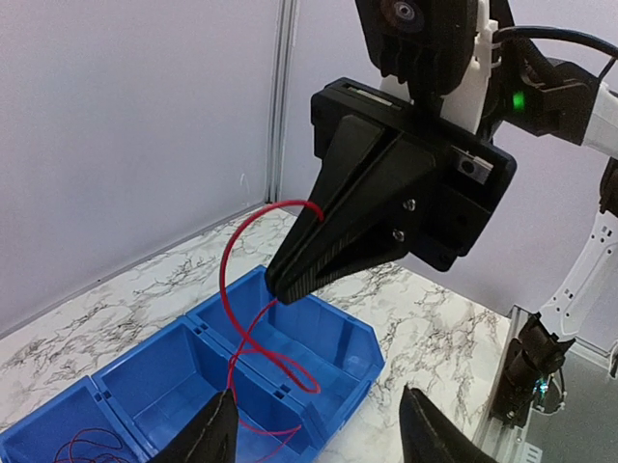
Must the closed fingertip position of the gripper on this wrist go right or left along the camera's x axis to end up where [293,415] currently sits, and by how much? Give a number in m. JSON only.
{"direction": "left", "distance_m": 0.024}

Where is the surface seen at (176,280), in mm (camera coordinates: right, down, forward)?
(-280, 85, 615)

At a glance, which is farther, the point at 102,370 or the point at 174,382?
the point at 174,382

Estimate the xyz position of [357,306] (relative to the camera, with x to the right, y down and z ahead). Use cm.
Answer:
(8.2, 13.0, 61.0)

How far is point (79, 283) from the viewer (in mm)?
555

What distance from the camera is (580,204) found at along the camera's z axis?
1.601 ft

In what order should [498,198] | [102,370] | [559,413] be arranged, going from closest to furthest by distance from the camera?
[498,198] → [102,370] → [559,413]

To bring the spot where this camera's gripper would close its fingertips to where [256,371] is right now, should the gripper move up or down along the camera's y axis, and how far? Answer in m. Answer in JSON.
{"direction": "down", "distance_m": 0.098}

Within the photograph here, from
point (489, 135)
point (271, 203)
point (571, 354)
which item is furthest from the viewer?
point (271, 203)

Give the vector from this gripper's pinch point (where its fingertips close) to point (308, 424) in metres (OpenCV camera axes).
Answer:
(-0.008, 0.148, 0.219)

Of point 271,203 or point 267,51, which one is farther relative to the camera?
point 271,203

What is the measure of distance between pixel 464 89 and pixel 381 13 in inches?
2.08

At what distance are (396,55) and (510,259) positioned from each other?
0.667 m

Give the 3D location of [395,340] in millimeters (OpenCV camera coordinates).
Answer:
(142, 180, 545)

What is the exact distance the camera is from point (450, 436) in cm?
6.2

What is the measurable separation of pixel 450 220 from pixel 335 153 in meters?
0.064

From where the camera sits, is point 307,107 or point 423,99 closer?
point 423,99

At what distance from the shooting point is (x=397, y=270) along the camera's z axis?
0.720 meters

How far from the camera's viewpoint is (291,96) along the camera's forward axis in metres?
0.804

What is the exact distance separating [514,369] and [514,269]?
9.90 inches

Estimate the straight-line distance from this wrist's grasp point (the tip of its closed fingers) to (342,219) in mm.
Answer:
65

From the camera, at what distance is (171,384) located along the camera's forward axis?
406mm

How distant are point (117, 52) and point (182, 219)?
41.1cm

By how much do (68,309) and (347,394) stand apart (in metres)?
0.536

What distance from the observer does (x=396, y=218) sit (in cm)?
14.0

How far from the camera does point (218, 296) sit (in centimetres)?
43.9

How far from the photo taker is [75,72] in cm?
39.6
